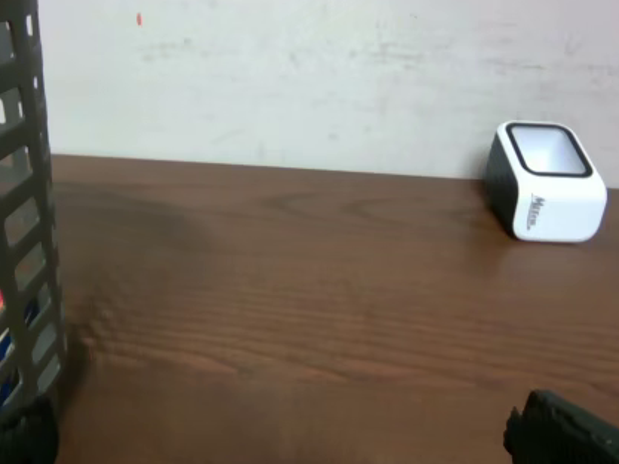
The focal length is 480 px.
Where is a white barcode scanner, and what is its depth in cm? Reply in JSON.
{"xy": [541, 175], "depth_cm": 45.3}
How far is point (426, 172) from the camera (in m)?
0.60
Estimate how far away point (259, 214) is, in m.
0.50
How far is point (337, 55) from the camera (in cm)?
53.6
